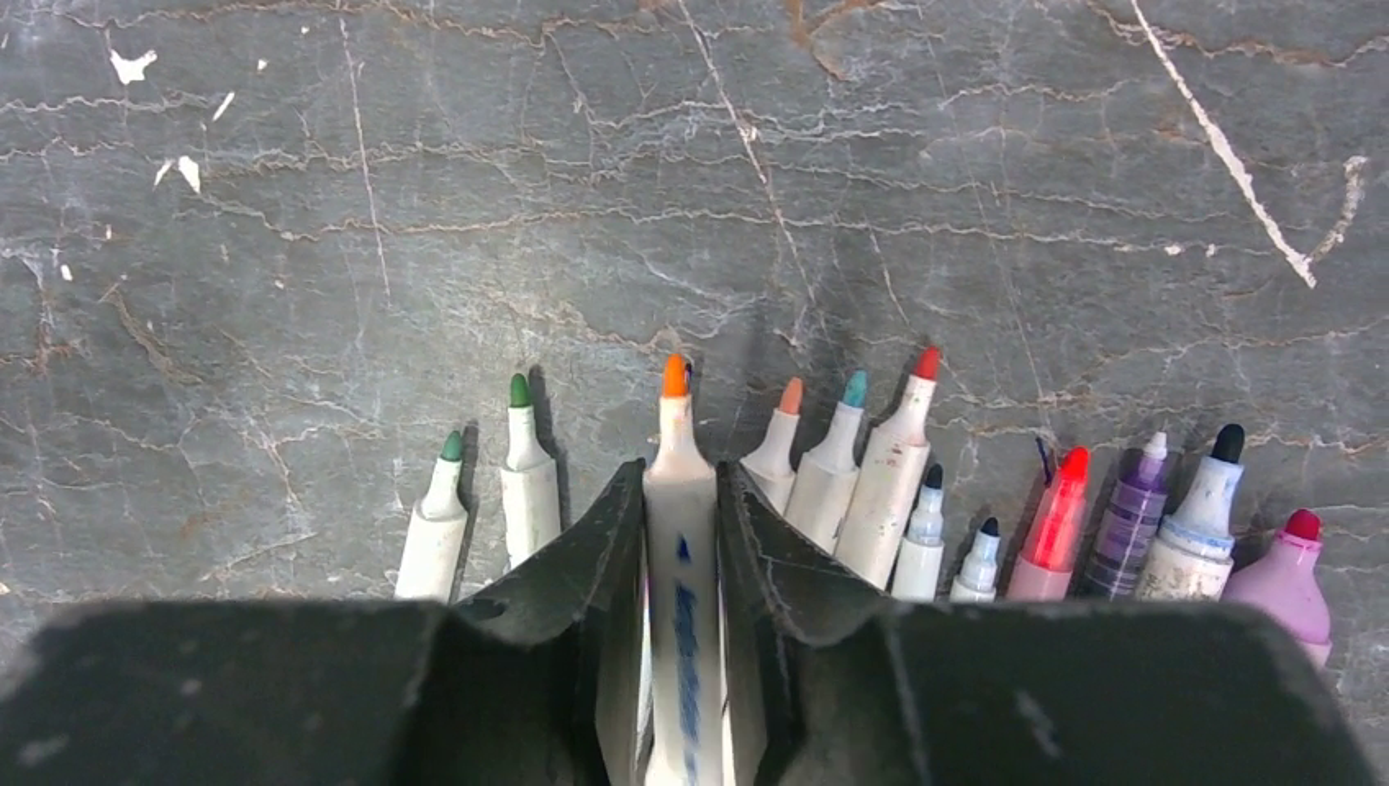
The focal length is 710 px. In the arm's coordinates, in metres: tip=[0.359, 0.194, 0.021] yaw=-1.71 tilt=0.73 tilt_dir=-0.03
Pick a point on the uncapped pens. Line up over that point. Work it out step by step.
Uncapped pens: pixel (885, 467)
Where the gripper would land: (683, 474)
Gap right in the picture ≈ 0.043 m
Gap up in the picture ≈ 0.000 m
Picture right, in the arm's axes = (cos(yaw), sin(yaw)) = (cos(-1.71), sin(-1.71)) = (-0.139, -0.990)
Picture up, in the arm's axes = (-sin(yaw), cos(yaw)) = (0.990, -0.139)
Move = gap right × picture right + gap up × picture up = 0.043 × (-0.139, -0.990) + 0.000 × (0.990, -0.139) = (-0.006, -0.043) m
Target = tip + move = (0.359, 0.194) + (-0.006, -0.043) = (0.353, 0.151) m
Length of the move = √((-0.006)² + (-0.043)²) = 0.043 m
Already lined up (within 0.02 m)? 0.043 ≥ 0.02, so no
